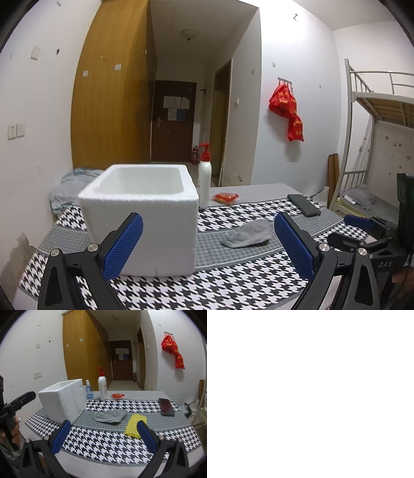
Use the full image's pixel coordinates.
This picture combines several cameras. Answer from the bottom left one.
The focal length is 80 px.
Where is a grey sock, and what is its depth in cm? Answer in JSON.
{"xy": [110, 415], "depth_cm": 32.9}
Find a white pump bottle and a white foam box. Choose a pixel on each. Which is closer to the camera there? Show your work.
White pump bottle: at (102, 386), depth ≈ 45.5 cm
White foam box: at (63, 399), depth ≈ 26.3 cm
Compare the depths: 26.3 < 45.5
Closer to the camera: white foam box
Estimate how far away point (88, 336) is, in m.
1.268
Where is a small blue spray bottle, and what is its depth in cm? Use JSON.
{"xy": [89, 391], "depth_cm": 53.0}
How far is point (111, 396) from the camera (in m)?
0.526
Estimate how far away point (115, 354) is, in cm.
340.7
